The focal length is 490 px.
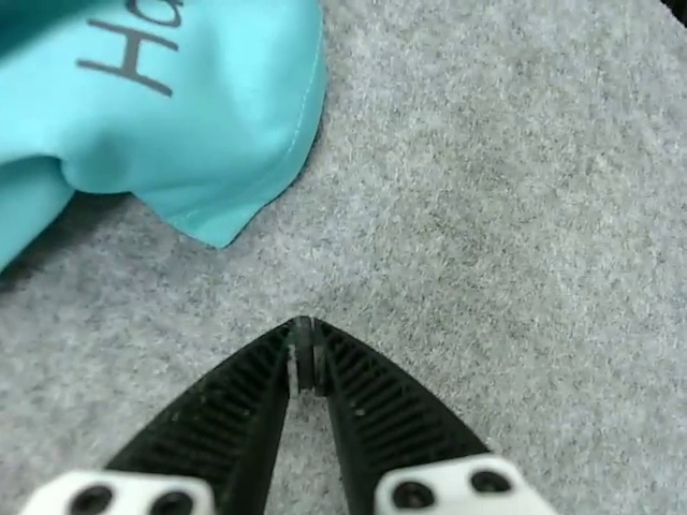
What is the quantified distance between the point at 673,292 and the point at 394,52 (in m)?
0.146

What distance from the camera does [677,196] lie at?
0.201m

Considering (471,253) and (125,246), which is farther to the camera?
(471,253)

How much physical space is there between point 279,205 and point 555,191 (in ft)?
0.345

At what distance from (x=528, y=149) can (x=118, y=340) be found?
153 millimetres

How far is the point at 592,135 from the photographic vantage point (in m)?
0.190

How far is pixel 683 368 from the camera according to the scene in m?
0.194

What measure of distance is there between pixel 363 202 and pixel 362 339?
0.147 ft

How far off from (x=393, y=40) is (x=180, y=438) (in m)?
0.141

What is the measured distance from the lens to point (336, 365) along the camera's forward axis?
0.111 metres

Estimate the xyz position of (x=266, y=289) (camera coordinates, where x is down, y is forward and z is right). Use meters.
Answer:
(0.012, 0.149, -0.020)

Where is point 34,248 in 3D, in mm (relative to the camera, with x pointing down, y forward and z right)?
(-1, 132, -80)

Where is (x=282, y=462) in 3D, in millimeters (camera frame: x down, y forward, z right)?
(64, 147, -15)

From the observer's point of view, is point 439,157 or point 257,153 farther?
point 439,157

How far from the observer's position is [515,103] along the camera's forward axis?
0.593 feet

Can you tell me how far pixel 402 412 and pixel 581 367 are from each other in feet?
0.389

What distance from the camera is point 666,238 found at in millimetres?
198

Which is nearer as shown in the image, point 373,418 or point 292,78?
point 373,418

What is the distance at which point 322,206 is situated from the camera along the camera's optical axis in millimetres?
156

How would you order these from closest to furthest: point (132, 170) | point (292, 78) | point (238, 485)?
point (238, 485), point (132, 170), point (292, 78)

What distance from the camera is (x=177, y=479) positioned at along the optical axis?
7.5 centimetres

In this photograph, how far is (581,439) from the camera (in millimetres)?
178

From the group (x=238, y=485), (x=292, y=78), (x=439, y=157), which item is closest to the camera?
(x=238, y=485)
